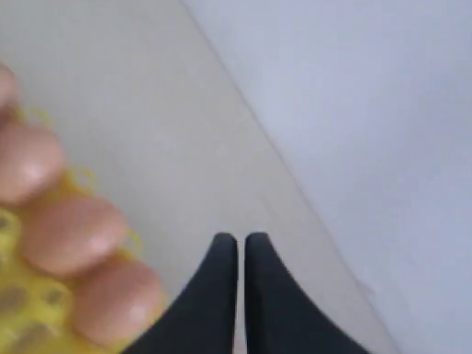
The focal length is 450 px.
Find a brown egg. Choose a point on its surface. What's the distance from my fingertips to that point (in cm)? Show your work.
Where the fingertips would meet: pixel (246, 263), depth ~ 12.0 cm
Brown egg: pixel (17, 158), depth ~ 20.9 cm
Ahead = object depth - fingertip depth = 20.9 - 12.0 = 8.9 cm
Right of the fingertips ~ -10.5 cm
Down from the fingertips ~ -2.5 cm
Total distance = sqrt(ahead**2 + right**2 + down**2) = sqrt(8.9**2 + (-10.5)**2 + (-2.5)**2) = 14.0 cm
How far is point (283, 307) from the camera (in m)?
0.082
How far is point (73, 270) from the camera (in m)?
0.211
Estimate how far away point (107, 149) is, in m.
0.332
